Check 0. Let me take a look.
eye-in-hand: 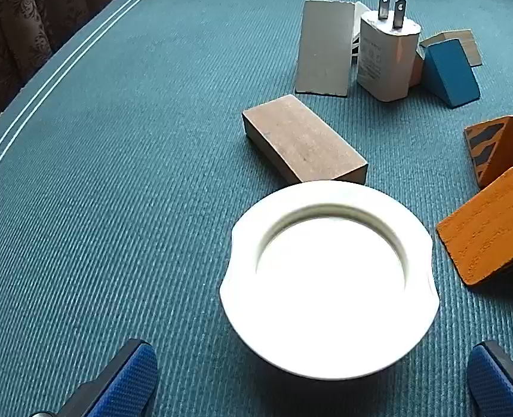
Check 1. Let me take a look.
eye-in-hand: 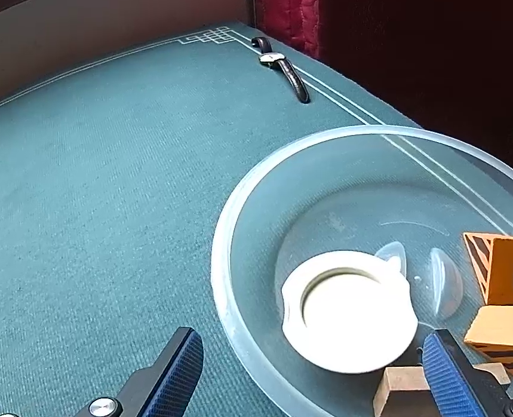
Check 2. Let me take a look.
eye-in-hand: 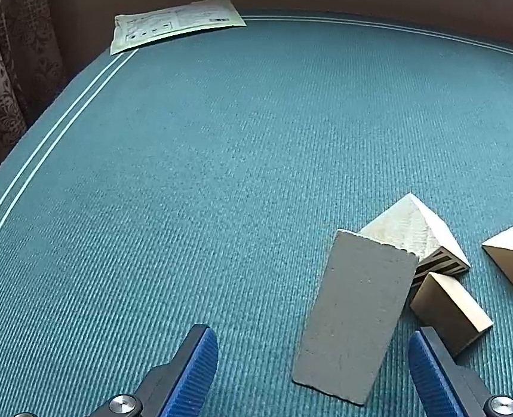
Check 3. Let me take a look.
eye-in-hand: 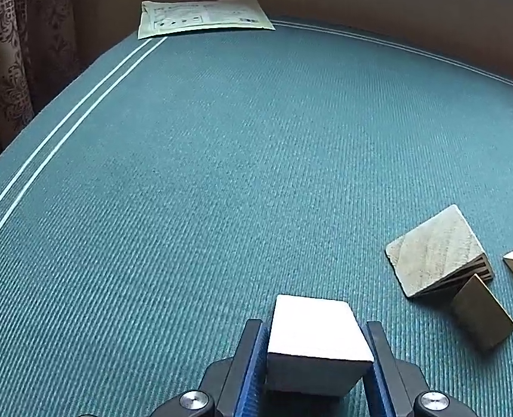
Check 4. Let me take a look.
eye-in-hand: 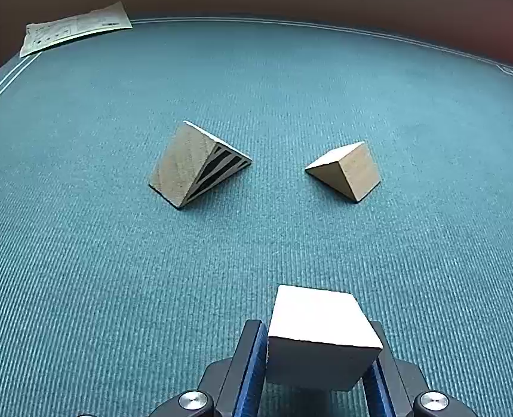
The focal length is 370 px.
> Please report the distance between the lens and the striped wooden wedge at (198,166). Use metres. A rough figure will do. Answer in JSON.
{"estimate_m": 0.19}
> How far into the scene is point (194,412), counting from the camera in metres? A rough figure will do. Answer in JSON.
{"estimate_m": 0.07}
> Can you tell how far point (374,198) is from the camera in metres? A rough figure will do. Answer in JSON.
{"estimate_m": 0.21}
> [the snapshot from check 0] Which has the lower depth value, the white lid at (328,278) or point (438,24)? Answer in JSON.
{"estimate": "white lid at (328,278)"}
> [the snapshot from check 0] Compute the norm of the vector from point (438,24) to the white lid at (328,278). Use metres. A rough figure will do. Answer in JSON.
{"estimate_m": 0.26}
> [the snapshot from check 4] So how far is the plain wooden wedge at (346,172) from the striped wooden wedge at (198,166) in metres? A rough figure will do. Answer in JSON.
{"estimate_m": 0.08}
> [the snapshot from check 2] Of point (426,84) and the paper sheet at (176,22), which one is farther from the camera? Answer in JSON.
{"estimate": "paper sheet at (176,22)"}
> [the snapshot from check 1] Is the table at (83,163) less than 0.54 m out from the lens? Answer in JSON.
{"estimate": true}
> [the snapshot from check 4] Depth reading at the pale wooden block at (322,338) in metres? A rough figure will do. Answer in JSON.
{"estimate_m": 0.09}
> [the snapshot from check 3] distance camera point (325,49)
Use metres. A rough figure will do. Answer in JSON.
{"estimate_m": 0.34}
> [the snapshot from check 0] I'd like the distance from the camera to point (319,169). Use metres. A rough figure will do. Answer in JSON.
{"estimate_m": 0.14}
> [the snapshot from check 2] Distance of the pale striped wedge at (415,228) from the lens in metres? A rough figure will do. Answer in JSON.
{"estimate_m": 0.14}
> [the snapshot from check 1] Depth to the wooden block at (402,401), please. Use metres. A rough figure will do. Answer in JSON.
{"estimate_m": 0.13}
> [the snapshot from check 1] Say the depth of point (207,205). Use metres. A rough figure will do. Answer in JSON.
{"estimate_m": 0.25}
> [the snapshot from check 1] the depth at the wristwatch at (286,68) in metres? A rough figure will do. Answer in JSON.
{"estimate_m": 0.37}
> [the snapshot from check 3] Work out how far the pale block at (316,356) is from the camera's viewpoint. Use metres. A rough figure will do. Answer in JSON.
{"estimate_m": 0.10}
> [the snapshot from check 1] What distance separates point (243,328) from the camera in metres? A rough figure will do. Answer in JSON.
{"estimate_m": 0.15}
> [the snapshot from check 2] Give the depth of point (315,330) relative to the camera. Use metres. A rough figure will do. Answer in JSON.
{"estimate_m": 0.12}
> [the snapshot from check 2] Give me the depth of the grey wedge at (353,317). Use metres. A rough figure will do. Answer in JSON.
{"estimate_m": 0.12}
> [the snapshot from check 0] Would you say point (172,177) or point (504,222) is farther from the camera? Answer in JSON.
{"estimate": "point (172,177)"}
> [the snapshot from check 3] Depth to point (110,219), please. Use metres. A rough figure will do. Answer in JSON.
{"estimate_m": 0.18}
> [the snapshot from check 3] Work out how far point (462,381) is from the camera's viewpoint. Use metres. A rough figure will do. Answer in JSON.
{"estimate_m": 0.12}
